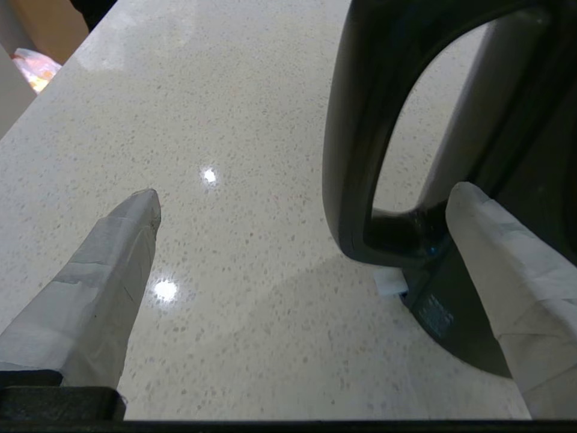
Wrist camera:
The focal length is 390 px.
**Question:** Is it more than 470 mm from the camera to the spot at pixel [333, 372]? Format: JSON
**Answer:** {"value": false}

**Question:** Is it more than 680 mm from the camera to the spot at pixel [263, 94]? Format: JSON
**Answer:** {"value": false}

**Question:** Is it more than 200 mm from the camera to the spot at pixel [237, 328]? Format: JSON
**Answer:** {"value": true}

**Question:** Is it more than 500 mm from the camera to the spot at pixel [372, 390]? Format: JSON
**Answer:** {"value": false}

